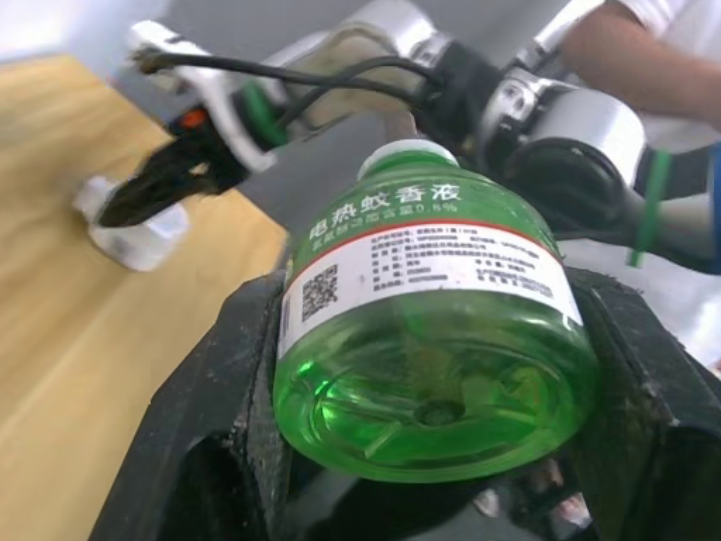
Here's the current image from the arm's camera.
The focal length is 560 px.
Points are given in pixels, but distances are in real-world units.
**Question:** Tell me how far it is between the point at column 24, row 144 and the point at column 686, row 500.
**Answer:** 50.5 cm

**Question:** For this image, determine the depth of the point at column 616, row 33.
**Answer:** 67.6 cm

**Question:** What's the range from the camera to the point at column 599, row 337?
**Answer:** 7.0 cm

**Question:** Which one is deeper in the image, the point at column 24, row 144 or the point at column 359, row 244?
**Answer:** the point at column 24, row 144

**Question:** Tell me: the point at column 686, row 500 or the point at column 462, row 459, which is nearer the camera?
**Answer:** the point at column 686, row 500

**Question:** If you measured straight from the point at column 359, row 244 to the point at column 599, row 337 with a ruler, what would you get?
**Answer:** 3.3 cm

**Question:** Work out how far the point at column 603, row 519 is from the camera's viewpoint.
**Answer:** 6.9 cm

